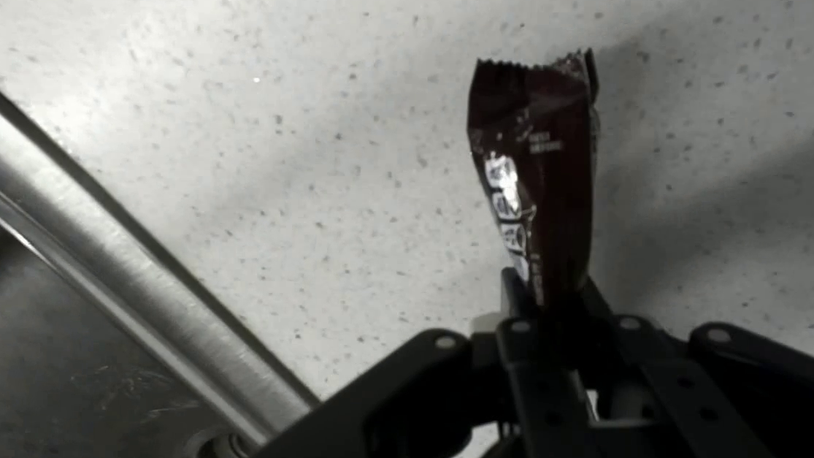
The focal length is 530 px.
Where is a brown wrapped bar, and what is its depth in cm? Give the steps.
Position in the image: (550, 164)
Opposite edges: (527, 284), (533, 67)
Size in pixels = sqrt((533 - 527)**2 + (284 - 67)**2) = 217 px
Actual size ~ 5.5 cm
Depth = focal length * actual size / size in pixels = 530 * 5.5 / 217 = 13.4 cm
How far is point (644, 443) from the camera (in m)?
0.089
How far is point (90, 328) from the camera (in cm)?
39.3
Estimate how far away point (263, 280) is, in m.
0.218
